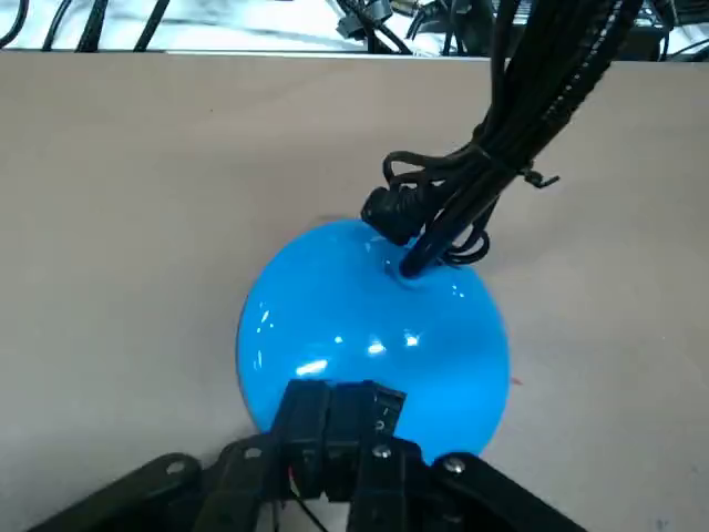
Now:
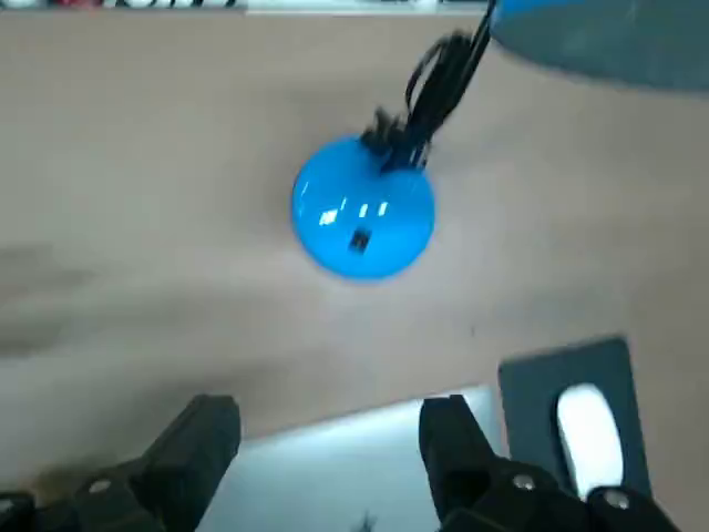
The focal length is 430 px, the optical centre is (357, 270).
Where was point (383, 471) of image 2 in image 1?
out of view
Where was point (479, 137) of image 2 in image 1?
[540, 215]
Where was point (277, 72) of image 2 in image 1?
[214, 132]
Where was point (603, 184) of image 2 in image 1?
out of view
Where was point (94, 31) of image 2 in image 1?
out of view
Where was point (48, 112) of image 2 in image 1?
out of view
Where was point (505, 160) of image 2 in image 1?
[587, 245]
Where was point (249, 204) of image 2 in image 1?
[152, 352]
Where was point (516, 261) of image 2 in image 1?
[657, 410]
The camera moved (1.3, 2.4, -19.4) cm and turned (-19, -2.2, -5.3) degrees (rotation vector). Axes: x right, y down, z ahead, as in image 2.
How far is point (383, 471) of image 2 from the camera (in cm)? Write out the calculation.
Match in image 1: out of view, so can't triangulate
Depth by eye ≈ 40.2 cm
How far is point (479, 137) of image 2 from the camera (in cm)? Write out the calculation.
Match in image 1: (540, 215)
Lens distortion: small
With the camera's turn undone = (540, 215) rotated by (19, 2.2, 5.3) degrees = (591, 76)
Disparity in x = 591 - 479 = 112 px
Pixels from centre = 591 - 357 = 234 px
Depth = (focal length * move right - pixels from centre * move ahead) / disparity = (430 * 1.3 - 234 * (-19.4)) / 112 = (559 - (-4539.6)) / 112 = 5098.6 / 112 = 45.5 cm
